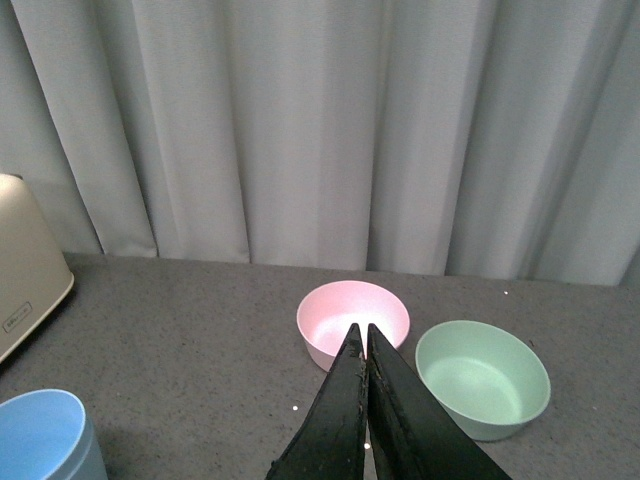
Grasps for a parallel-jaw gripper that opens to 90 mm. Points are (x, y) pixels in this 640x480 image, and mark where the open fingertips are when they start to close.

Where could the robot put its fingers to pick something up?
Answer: [[496, 400], [551, 461]]

